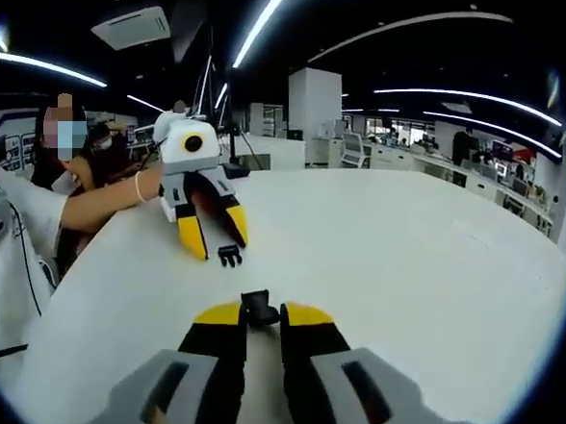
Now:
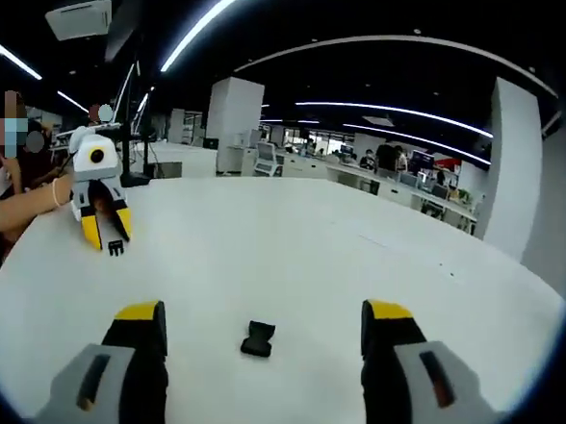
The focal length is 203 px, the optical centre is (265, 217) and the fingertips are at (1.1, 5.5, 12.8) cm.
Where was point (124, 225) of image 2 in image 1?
[238, 227]
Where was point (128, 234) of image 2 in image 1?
[244, 238]
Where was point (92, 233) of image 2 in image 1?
[194, 238]
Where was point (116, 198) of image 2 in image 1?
[224, 193]
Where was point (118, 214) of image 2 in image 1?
[230, 214]
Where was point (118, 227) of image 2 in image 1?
[229, 229]
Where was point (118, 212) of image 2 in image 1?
[229, 212]
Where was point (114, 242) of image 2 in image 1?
[225, 248]
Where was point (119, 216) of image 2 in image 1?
[231, 217]
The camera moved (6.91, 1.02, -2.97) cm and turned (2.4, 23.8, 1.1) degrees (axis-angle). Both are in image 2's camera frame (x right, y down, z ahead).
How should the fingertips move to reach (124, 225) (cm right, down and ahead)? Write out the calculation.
Same point in image 1: (238, 227)
Lens distortion: too large to triangulate
Depth ≈ 22.0 cm
Right of the camera ≈ -18.5 cm
Down from the camera ≈ 1.1 cm
Offset = (right, down, depth) - fingertips = (-18.5, 1.1, 22.0) - (1.1, 5.5, 12.8) = (-19.6, -4.4, 9.2) cm
Between the fingers? no
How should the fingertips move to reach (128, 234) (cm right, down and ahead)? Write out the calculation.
Same point in image 1: (244, 238)
Lens distortion: too large to triangulate
Depth ≈ 22.0 cm
Right of the camera ≈ -17.8 cm
Down from the camera ≈ 2.2 cm
Offset = (right, down, depth) - fingertips = (-17.8, 2.2, 22.0) - (1.1, 5.5, 12.8) = (-18.9, -3.3, 9.2) cm
Between the fingers? no
